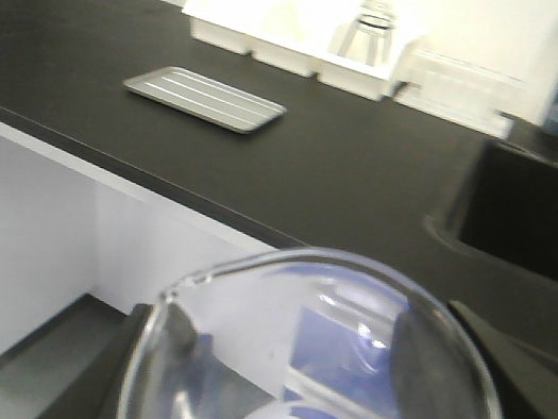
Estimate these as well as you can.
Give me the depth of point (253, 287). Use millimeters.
Point (253, 287) sits about 124 mm away.
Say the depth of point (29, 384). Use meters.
It's roughly 1.229 m from the lens.
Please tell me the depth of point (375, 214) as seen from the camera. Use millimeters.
677 mm, roughly.
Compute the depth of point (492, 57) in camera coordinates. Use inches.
45.2 in or so.
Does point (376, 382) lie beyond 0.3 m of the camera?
no
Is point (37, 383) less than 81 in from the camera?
yes
